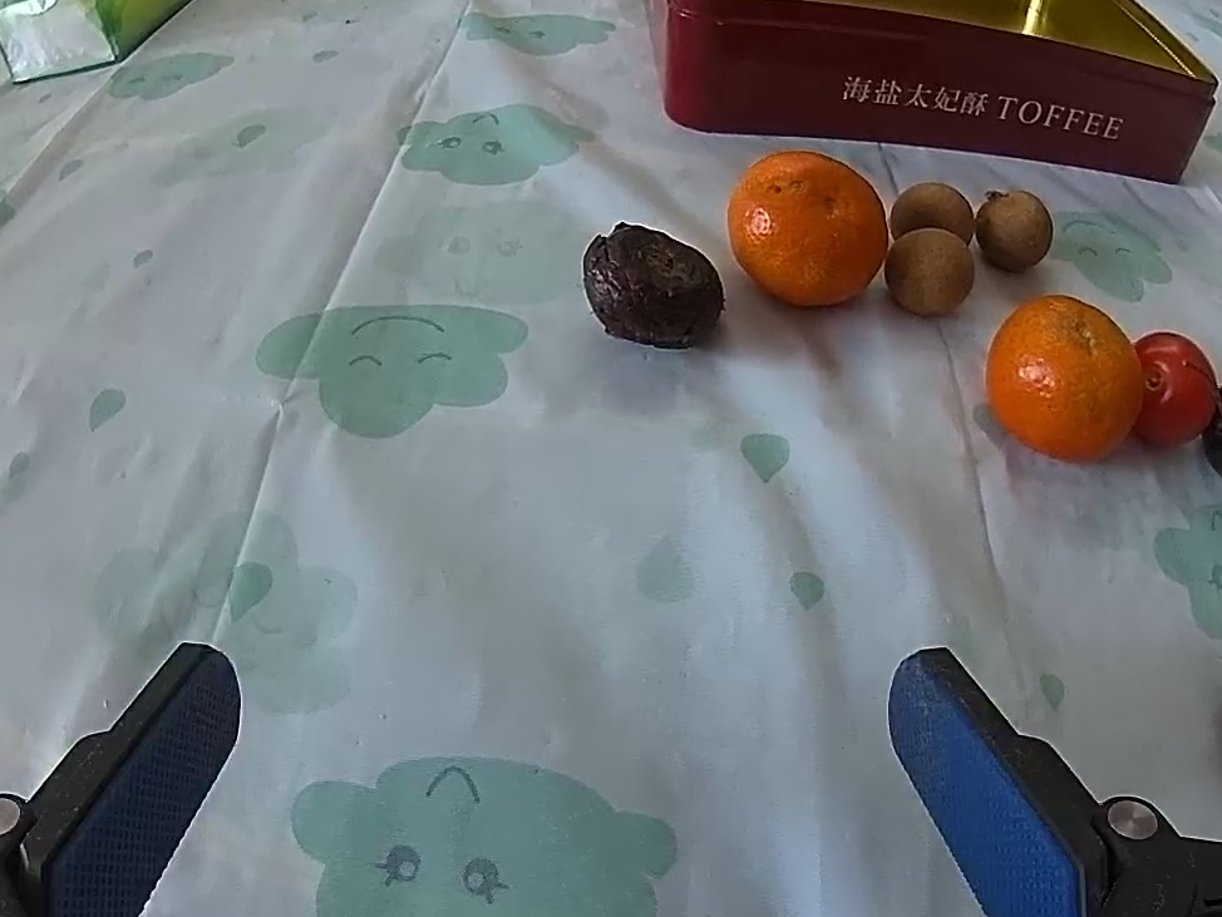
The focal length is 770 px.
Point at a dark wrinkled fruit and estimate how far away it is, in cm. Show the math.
Location: (653, 286)
Endpoints: (584, 271), (723, 305)
Span in the image = √((723 − 584)² + (305 − 271)²) = 143 px
True span ≈ 3.5 cm
Depth = focal length × true span ÷ span in the image = 770 × 3.5 ÷ 143 = 18.8 cm
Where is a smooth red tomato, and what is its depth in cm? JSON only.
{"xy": [1182, 388], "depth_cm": 15.0}
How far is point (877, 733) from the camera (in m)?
0.131
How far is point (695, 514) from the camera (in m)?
0.162
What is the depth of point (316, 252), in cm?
21.9
